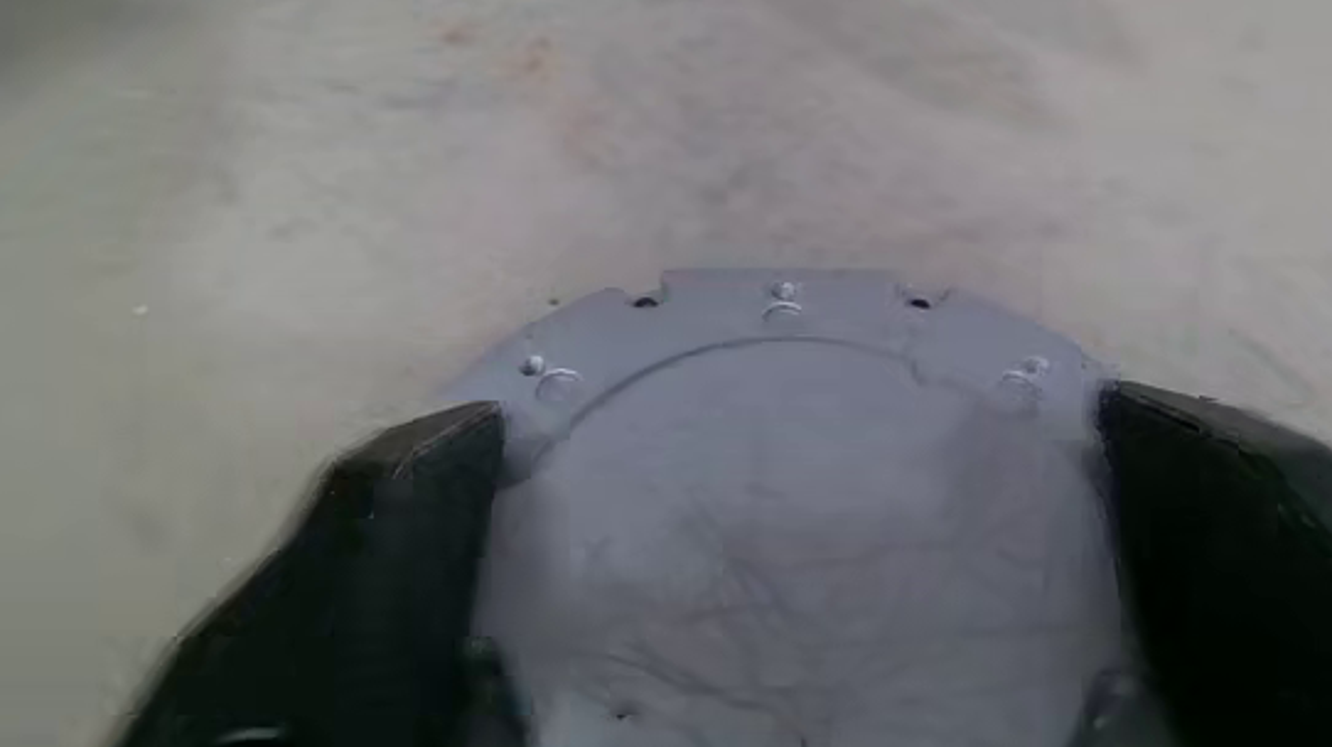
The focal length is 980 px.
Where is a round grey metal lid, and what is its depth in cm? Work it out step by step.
Pixel: (802, 613)
Opposite edges: (475, 620), (1109, 566)
Span in pixels = √((1109 - 475)² + (620 - 566)²) = 636 px
Physical span ≈ 5.8 cm
Distance from the camera = focal length · physical span / span in pixels = 980 · 5.8 / 636 = 8.9 cm
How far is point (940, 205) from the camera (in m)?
0.167
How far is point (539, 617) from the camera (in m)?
0.088
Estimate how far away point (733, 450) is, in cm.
9.9
